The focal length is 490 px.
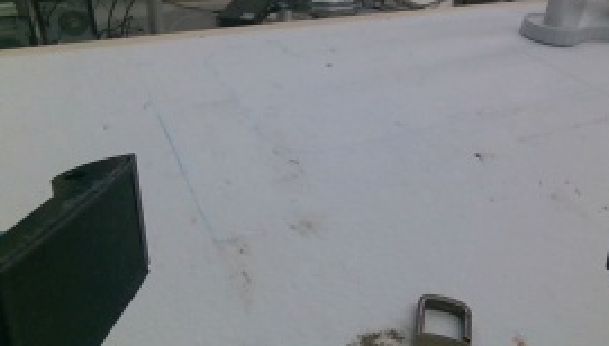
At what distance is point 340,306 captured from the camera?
200 mm

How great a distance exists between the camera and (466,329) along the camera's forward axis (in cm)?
18.9

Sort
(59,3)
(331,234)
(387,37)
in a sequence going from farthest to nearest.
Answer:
(59,3), (387,37), (331,234)

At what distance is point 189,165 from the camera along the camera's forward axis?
276mm

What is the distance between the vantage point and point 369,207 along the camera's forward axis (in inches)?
9.93

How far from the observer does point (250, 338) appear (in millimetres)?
187

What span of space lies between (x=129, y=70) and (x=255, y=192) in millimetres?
178

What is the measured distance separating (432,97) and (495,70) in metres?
0.090

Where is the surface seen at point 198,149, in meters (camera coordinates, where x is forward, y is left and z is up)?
(0.289, 0.061, 0.014)

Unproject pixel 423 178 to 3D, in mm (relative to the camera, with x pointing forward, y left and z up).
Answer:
(275, -68, -3)

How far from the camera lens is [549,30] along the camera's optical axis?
1.525 feet

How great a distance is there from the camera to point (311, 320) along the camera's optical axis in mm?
195

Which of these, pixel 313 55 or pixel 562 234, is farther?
pixel 313 55

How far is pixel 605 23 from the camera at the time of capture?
0.492m

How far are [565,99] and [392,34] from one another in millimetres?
173

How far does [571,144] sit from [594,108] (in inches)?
2.77

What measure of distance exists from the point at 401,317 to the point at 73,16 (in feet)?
5.434

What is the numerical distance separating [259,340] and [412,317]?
2.41 inches

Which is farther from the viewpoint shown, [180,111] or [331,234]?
[180,111]

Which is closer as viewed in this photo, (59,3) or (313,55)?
(313,55)

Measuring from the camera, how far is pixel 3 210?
23.9 centimetres

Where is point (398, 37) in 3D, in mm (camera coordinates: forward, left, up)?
(465, -92, 132)

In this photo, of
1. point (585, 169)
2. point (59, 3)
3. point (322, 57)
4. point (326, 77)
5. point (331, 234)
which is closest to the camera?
point (331, 234)
